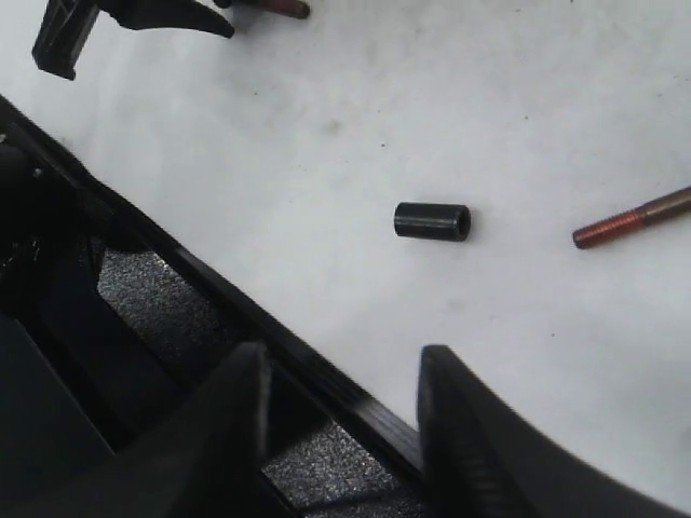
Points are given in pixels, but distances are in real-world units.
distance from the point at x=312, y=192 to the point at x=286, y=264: 0.047 m
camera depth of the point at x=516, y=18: 0.242 m
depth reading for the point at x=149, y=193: 0.386 m
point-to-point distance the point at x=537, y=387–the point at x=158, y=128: 0.299 m
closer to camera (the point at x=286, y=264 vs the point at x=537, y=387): the point at x=537, y=387
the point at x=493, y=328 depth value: 0.248 m
